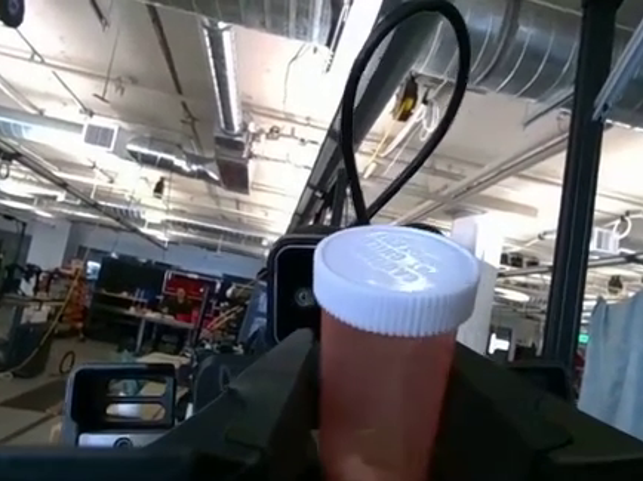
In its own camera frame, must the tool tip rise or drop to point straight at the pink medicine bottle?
up
